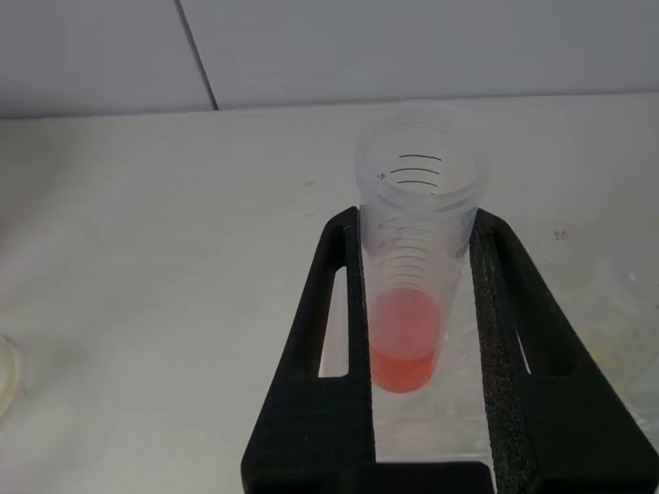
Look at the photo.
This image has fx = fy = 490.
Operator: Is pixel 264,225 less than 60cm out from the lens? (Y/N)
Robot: Y
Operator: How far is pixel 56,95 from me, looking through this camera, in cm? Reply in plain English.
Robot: Around 38.3cm.
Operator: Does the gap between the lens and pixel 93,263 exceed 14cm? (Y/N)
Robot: Y
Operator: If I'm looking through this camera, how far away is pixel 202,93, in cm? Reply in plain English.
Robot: 37.9cm.
